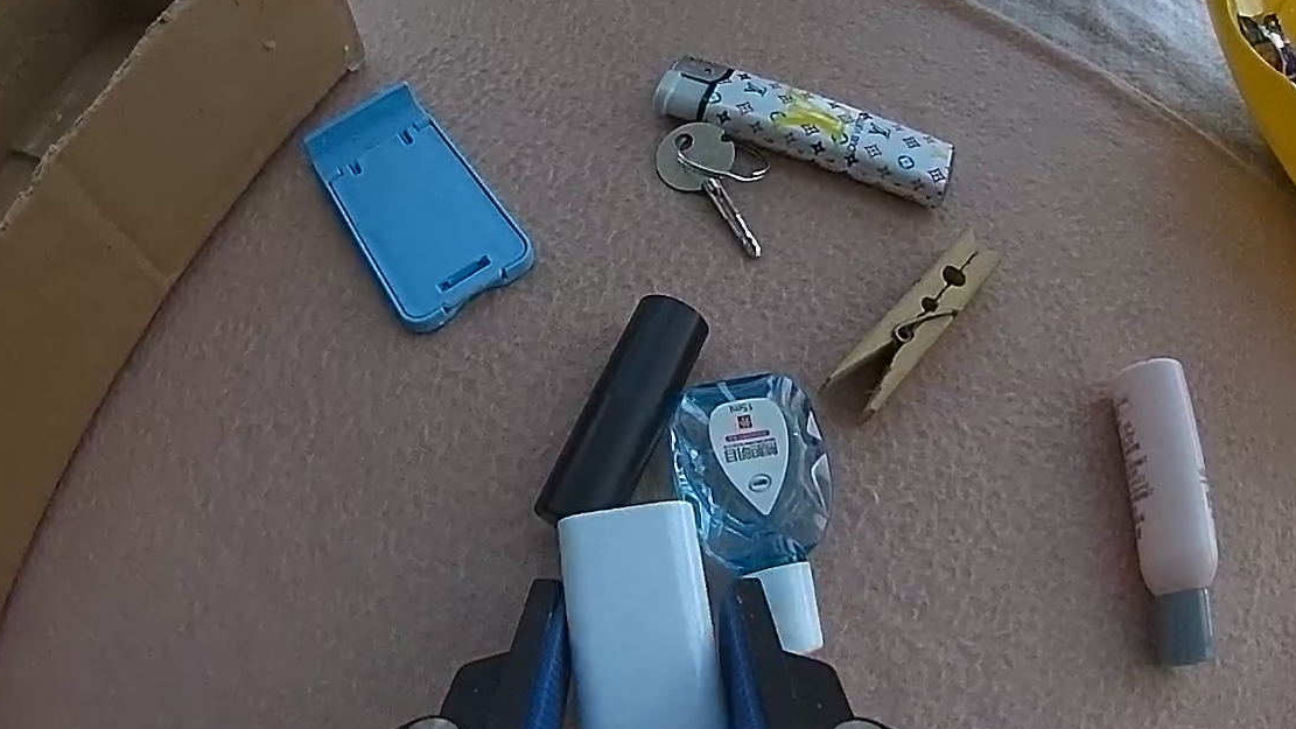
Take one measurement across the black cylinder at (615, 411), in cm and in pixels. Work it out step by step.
Real size ≈ 1.6 cm
Endpoints: (588, 398), (660, 434)
Apparent size = √((660 - 588)² + (434 - 398)²) = 80 px
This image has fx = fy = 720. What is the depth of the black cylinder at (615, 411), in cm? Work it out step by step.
Distance from the camera = focal length × real size / apparent size = 720 × 1.6 / 80 = 14.4 cm
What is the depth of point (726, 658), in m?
0.105
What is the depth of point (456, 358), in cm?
16.1
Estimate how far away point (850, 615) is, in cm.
13.8
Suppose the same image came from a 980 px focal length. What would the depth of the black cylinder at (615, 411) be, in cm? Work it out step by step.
Distance from the camera = focal length × real size / apparent size = 980 × 1.6 / 80 = 19.6 cm
